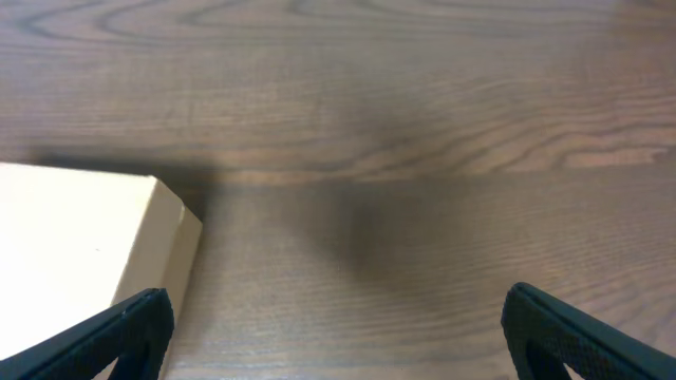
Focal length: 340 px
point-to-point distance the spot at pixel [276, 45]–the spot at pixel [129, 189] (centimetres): 26.9
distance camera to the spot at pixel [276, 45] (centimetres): 41.8
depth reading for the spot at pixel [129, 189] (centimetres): 22.3
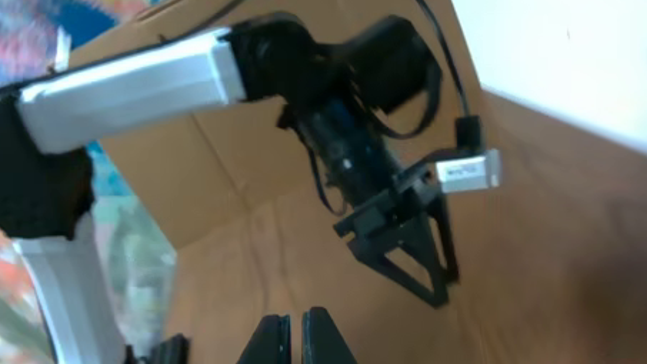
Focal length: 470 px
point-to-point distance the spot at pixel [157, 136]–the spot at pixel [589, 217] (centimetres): 81.4
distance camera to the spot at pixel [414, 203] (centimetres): 35.7
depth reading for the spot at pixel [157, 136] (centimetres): 99.6
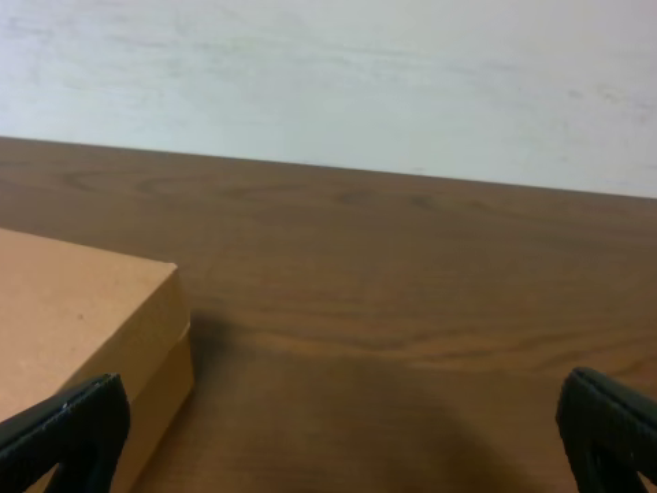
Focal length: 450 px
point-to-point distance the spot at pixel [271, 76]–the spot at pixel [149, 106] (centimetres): 16.7
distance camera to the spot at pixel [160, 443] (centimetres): 26.4
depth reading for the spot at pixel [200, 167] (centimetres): 58.3
